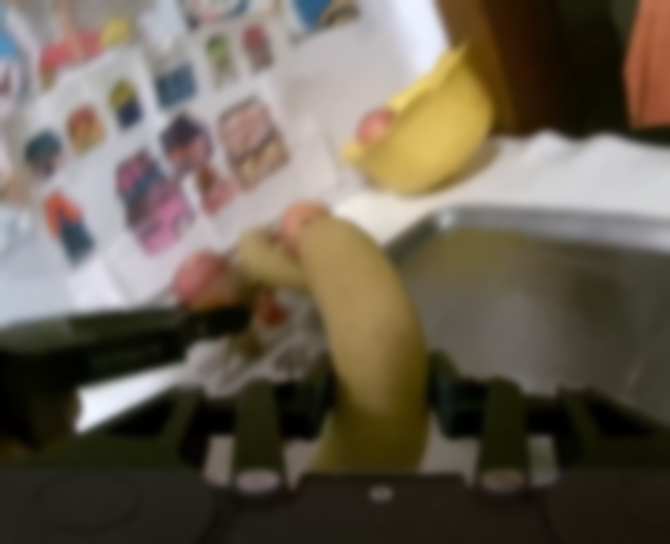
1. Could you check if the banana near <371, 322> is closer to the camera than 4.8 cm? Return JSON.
{"result": false}
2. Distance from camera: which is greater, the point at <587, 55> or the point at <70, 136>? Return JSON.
{"result": "point at <587, 55>"}
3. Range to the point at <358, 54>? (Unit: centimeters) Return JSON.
{"result_cm": 53.6}
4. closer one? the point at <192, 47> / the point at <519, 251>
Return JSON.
{"result": "point at <519, 251>"}
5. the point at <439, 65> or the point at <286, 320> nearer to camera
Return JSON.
{"result": "point at <286, 320>"}
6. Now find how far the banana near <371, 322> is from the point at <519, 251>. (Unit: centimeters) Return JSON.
{"result_cm": 23.3}
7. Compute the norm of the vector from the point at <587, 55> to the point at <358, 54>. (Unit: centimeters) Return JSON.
{"result_cm": 42.6}
